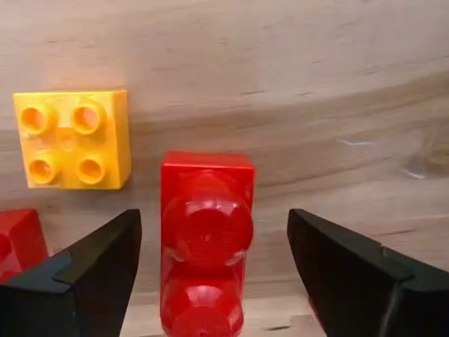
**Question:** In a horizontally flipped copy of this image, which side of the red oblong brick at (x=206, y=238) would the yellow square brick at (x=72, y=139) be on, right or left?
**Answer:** Right.

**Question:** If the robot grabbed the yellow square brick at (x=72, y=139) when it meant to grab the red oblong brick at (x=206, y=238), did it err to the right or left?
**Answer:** Left.

